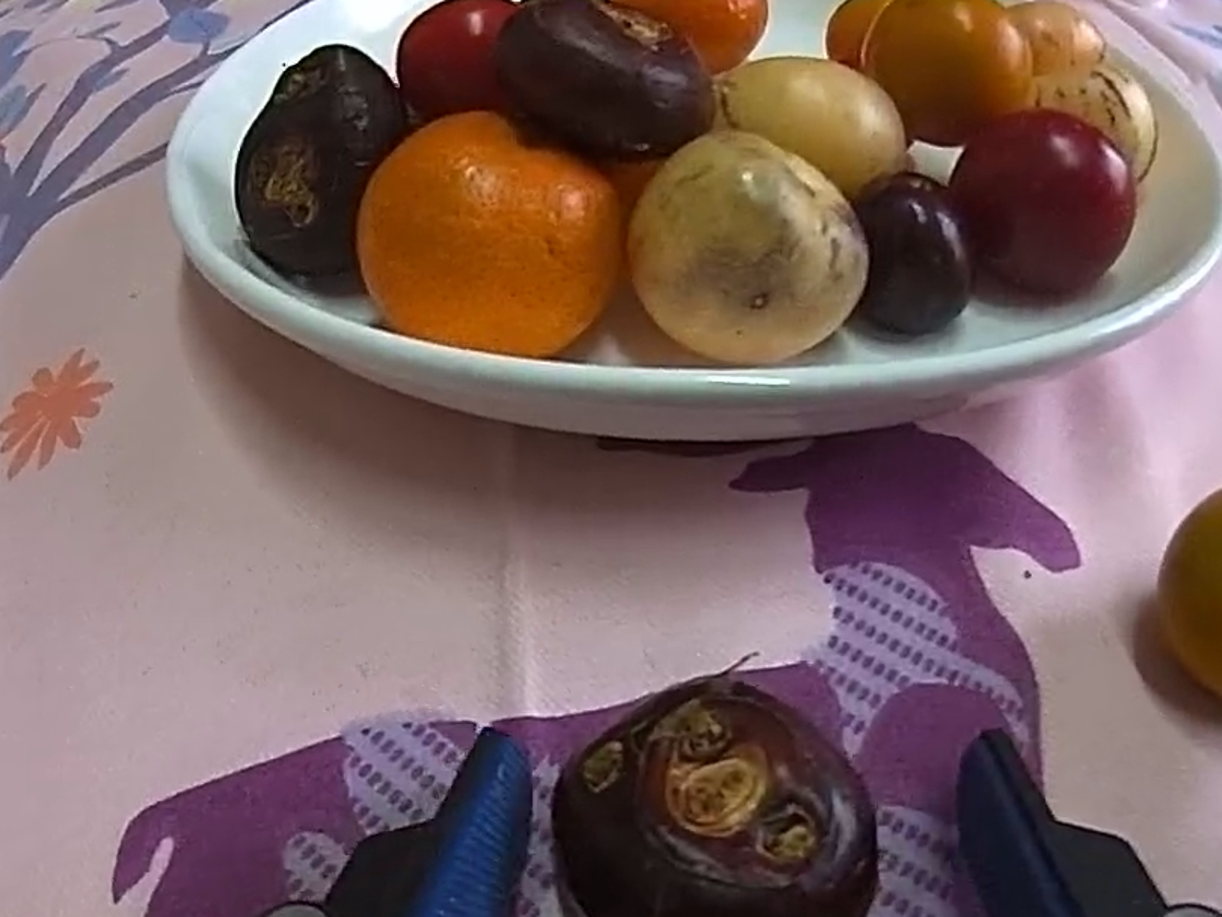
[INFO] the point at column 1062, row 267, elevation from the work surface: 2 centimeters
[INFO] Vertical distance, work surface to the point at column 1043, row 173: 4 centimeters
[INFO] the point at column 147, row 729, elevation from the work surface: 0 centimeters
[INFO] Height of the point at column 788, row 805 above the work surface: 2 centimeters
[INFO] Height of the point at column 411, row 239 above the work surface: 4 centimeters
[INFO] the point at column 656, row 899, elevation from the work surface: 2 centimeters
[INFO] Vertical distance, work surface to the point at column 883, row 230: 3 centimeters
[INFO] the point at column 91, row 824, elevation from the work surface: 0 centimeters
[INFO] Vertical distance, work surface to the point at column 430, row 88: 4 centimeters
